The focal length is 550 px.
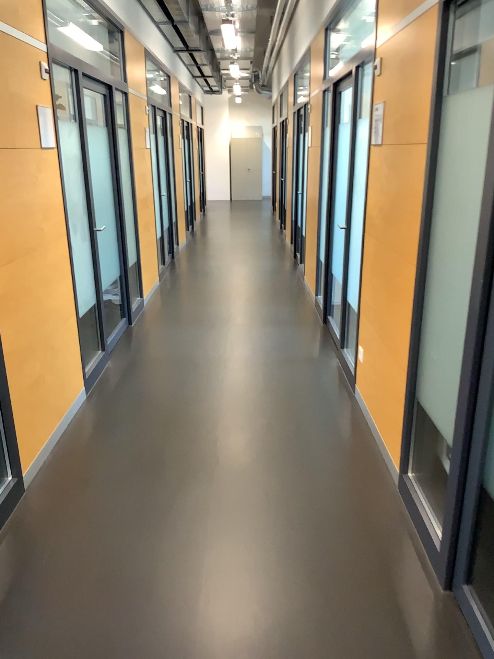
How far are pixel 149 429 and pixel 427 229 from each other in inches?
75.0

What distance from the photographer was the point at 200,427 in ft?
10.6

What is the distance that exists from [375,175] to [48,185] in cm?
177

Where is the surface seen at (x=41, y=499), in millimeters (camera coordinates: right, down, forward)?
(-955, 825, 2551)

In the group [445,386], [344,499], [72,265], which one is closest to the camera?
[445,386]

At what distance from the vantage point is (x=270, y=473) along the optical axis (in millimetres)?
2760

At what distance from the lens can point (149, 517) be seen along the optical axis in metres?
2.44

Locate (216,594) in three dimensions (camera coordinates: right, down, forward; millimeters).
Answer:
(-110, 1000, 2010)

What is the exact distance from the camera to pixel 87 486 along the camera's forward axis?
2658mm

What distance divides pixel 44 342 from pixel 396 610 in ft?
6.68

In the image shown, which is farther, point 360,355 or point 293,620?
point 360,355

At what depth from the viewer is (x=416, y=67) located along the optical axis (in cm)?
234

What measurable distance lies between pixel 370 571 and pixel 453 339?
3.11 feet

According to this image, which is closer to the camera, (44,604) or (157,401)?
(44,604)

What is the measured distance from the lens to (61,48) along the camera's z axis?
310cm

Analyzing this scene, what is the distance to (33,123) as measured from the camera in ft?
8.36

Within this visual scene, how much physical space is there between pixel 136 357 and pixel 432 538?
270 centimetres

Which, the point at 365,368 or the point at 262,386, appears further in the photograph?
the point at 262,386

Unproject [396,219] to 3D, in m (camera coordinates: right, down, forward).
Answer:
(0.74, -0.51, 2.71)

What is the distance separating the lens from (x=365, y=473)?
2738 millimetres

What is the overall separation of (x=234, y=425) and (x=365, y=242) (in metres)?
1.35

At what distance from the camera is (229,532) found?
2.34m

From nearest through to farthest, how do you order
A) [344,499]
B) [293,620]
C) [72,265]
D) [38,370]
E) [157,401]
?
[293,620], [344,499], [38,370], [72,265], [157,401]
